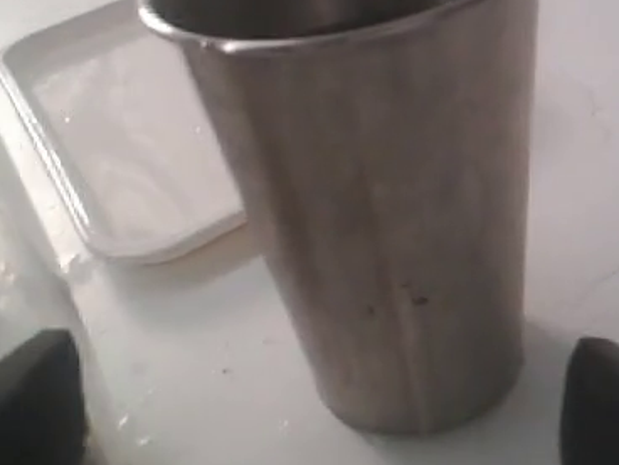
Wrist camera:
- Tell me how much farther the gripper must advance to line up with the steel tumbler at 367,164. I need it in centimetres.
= 4.1
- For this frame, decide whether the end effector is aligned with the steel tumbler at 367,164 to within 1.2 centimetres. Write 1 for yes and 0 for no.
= 0
